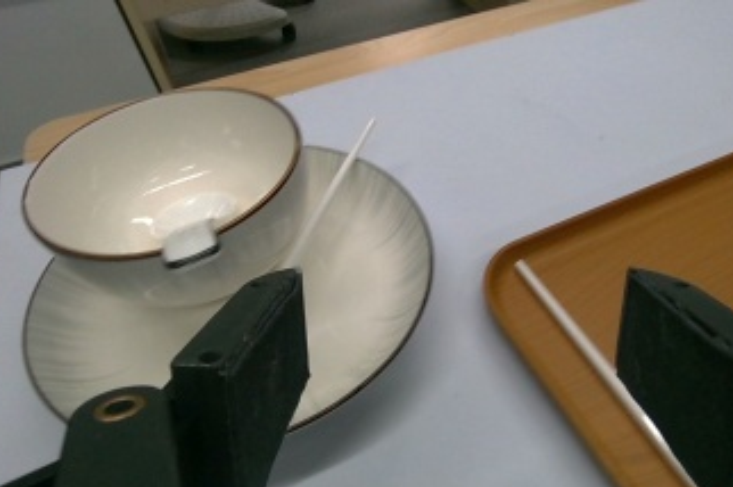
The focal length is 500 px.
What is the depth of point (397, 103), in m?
0.363
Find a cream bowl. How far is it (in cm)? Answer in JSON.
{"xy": [165, 194], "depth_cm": 24.7}
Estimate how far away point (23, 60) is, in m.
1.025
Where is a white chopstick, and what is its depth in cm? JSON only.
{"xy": [574, 331], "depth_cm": 22.4}
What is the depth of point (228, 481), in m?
0.071
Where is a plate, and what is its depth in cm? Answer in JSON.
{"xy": [105, 342], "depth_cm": 22.4}
